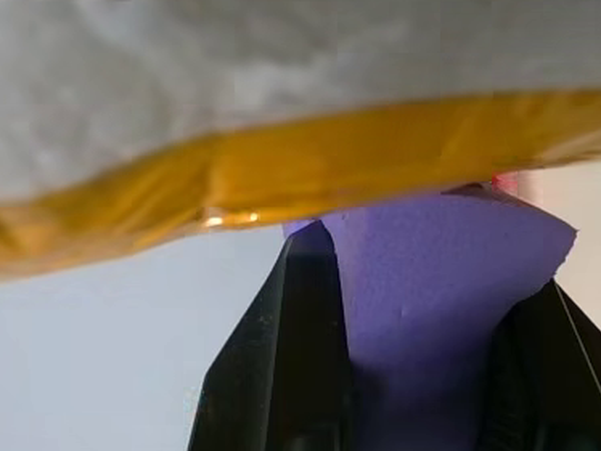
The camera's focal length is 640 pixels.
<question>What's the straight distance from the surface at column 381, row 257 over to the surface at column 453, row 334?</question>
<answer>Approximately 1.2 centimeters.</answer>
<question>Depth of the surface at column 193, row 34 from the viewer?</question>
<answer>It's 7.4 centimeters away.</answer>
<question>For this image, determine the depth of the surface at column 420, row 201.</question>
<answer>Looks like 6.5 centimeters.</answer>
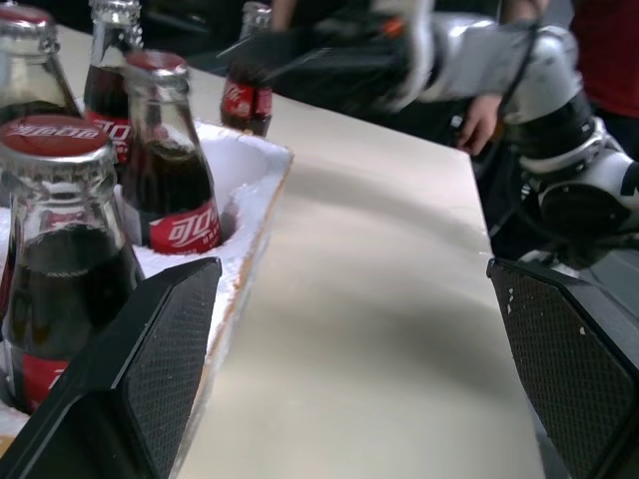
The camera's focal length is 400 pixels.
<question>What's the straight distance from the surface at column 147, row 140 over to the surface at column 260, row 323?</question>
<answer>Approximately 16.2 centimeters.</answer>
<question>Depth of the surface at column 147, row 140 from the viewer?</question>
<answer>It's 19.2 centimeters away.</answer>
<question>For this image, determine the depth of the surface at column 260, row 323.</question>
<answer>Looks like 30.2 centimeters.</answer>
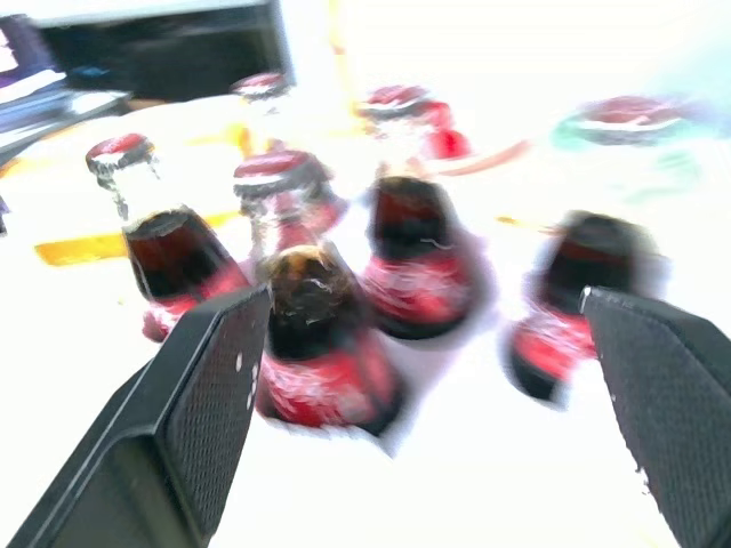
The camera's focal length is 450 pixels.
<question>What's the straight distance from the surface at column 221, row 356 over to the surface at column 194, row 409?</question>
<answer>Approximately 1.1 centimeters.</answer>
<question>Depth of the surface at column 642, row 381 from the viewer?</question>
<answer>It's 8.1 centimeters away.</answer>
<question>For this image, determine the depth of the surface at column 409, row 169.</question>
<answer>Looks like 23.6 centimeters.</answer>
